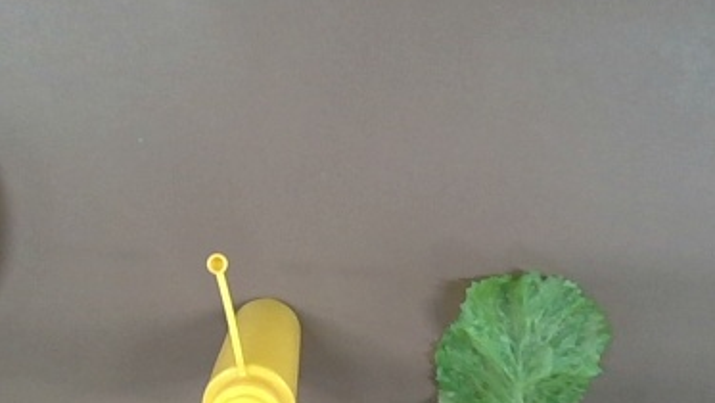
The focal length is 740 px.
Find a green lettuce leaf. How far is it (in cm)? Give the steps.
Position in the image: (518, 359)
Edge pixels: (436, 368), (573, 402)
Span in pixels = √((573 - 436)² + (402 - 368)²) = 141 px
True span ≈ 10.0 cm
Depth = focal length · true span / span in pixels = 740 · 10.0 / 141 = 52.5 cm
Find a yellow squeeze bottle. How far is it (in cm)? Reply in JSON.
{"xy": [253, 382], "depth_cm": 37.3}
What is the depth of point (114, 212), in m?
0.496
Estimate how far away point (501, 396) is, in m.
0.507
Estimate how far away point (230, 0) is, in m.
0.469
